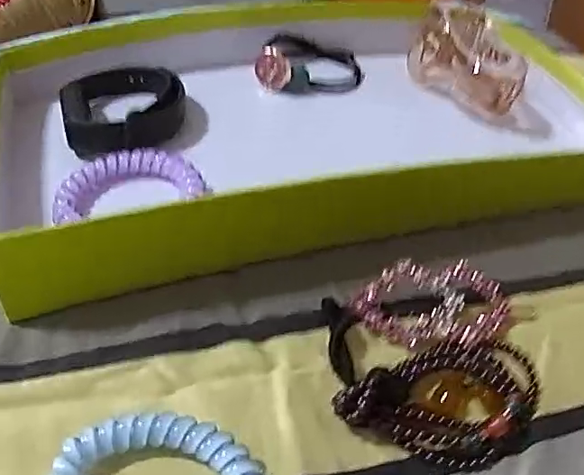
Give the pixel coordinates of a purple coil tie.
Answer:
(129,186)

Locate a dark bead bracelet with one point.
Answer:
(446, 401)

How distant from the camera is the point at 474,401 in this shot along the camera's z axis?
0.142 metres

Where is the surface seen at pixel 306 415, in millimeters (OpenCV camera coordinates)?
(4, 46, 139)

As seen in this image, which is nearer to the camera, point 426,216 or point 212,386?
point 212,386

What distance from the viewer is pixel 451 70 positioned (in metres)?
0.260

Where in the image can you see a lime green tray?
(257, 247)

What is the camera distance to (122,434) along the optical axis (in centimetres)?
12.5

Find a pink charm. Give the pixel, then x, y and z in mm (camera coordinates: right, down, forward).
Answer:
[273, 68], at (-8, -80, 253)

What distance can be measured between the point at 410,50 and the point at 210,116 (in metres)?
0.120

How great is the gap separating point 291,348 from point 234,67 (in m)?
0.177

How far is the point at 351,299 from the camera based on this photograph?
165 millimetres

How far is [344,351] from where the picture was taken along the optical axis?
0.477ft

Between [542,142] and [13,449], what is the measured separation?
0.261 meters

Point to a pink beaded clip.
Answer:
[433, 300]

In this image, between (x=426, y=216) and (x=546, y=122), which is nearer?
(x=426, y=216)

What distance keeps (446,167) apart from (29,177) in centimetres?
15.6

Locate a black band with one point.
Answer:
(121, 111)

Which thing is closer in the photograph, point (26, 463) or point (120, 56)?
point (26, 463)

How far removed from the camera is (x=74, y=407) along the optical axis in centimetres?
13.5

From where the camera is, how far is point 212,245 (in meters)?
0.163

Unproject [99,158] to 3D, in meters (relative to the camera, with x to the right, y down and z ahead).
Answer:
(-0.075, -0.034, 0.211)

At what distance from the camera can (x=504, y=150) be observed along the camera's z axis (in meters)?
0.245
